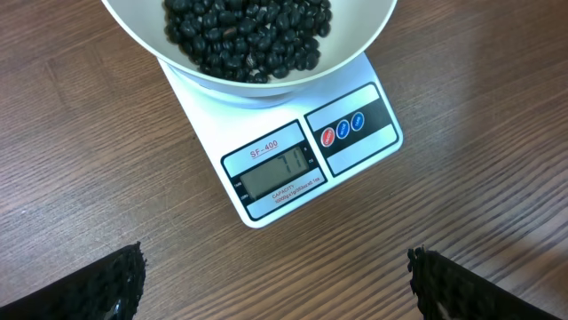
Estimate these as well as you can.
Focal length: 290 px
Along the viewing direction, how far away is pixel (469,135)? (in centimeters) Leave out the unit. 27.4
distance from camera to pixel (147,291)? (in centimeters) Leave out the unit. 22.0
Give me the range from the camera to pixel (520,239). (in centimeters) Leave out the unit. 27.3
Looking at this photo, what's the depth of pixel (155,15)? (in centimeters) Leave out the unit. 18.9
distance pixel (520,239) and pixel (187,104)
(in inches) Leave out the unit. 12.8
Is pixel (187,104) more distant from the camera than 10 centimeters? Yes
